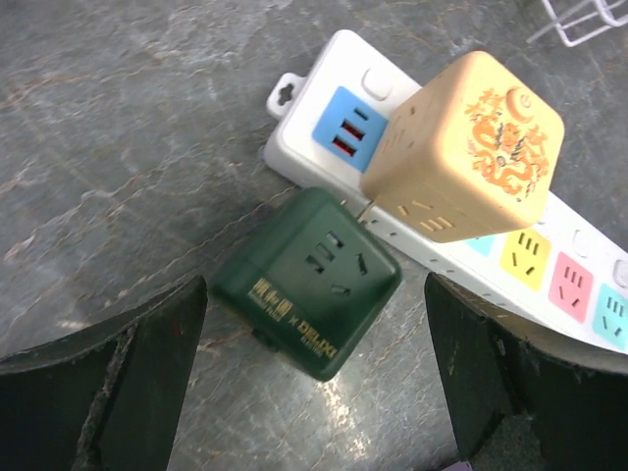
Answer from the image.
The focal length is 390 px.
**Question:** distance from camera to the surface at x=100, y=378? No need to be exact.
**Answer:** 3 inches.

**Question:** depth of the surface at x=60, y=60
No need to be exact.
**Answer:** 7 inches.

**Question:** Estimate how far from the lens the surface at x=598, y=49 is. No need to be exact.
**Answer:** 13 inches.

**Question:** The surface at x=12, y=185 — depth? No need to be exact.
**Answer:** 6 inches.

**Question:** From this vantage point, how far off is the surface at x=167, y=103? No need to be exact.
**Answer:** 7 inches.

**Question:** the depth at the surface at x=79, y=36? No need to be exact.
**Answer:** 7 inches.

